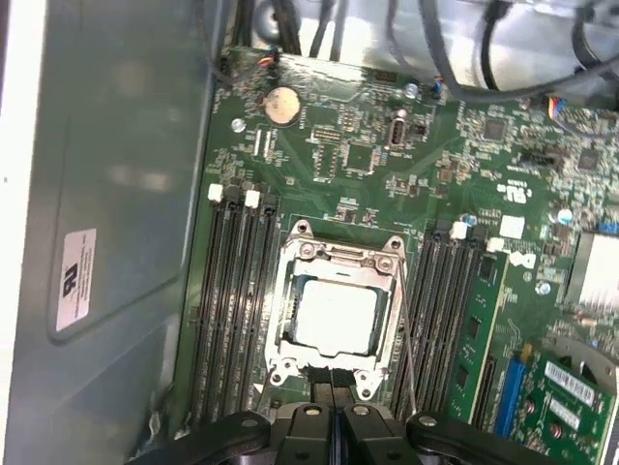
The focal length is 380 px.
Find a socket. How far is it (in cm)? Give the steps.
Position in the image: (334, 313)
Endpoints: (272, 299), (398, 321)
Size in pixels = sqrt((398 - 272)^2 + (321 - 299)^2) = 128 px
Actual size ≈ 7.7 cm
Distance = focal length * actual size / size in pixels = 380 * 7.7 / 128 = 22.9 cm
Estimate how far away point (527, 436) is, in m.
0.21
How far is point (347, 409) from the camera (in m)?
0.12
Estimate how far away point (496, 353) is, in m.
0.24
